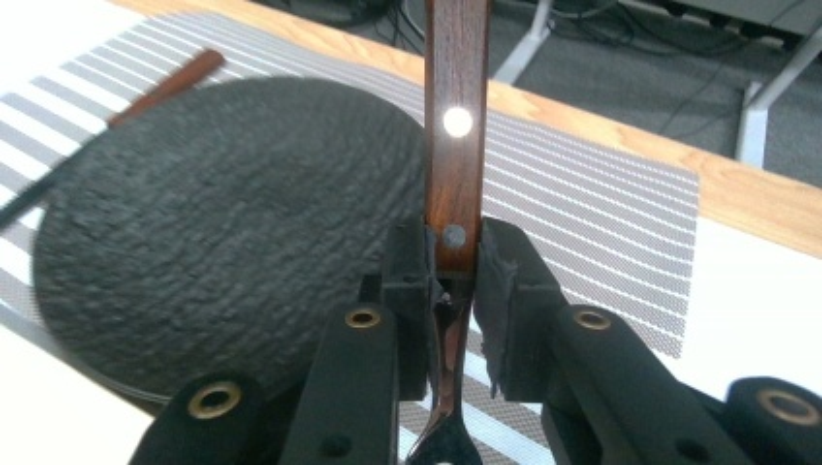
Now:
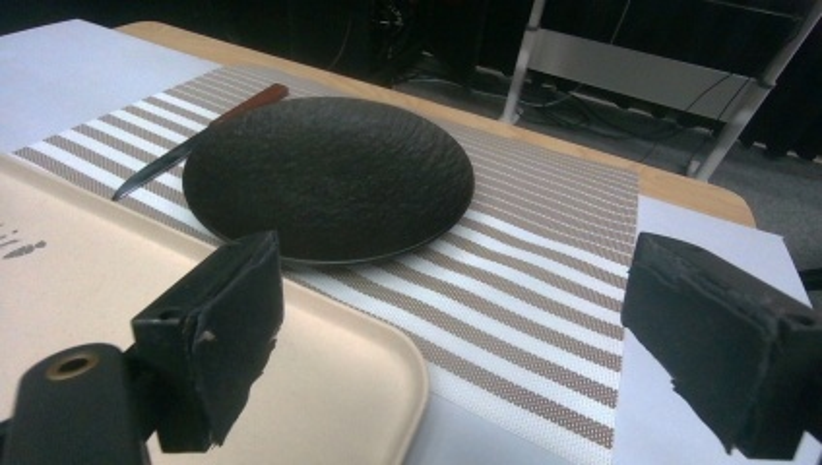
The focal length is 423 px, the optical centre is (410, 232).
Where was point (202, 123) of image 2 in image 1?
[102, 117]
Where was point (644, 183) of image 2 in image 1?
[705, 184]
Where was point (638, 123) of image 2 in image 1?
[692, 34]
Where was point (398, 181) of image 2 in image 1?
[354, 217]
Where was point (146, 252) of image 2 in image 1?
out of view
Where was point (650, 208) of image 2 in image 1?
[713, 242]
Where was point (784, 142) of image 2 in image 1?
out of view
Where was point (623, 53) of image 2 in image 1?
out of view
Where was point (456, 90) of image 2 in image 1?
out of view
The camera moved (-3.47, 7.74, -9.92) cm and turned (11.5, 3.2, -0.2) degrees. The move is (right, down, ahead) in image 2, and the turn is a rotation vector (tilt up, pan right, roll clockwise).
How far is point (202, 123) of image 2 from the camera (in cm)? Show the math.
Match in image 1: (102, 117)
Lens distortion: small
With the camera's turn undone = (102, 117) rotated by (-11.5, -3.2, 0.2) degrees = (76, 201)
Parallax in x = 76 - 202 = -126 px
Pixels from centre = 76 - 410 = -334 px
Depth = (focal length * move right - pixels from centre * move ahead) / parallax = (423 * (-3.47) - (-334) * (-9.92)) / (-126) = (-1467.81 - 3313.28) / (-126) = -4781.09 / (-126) = 37.9 cm
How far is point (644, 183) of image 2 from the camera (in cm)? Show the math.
Match in image 1: (705, 184)
Lens distortion: small
With the camera's turn undone = (705, 184) rotated by (-11.5, -3.2, 0.2) degrees = (671, 270)
Parallax in y = 270 - 183 = 87 px
Pixels from centre = 270 - 232 = 38 px
Depth = (focal length * move down - pixels from centre * move ahead) / parallax = (423 * 7.74 - 38 * (-9.92)) / 87 = (3274.02 - (-376.96)) / 87 = 3650.98 / 87 = 42.0 cm
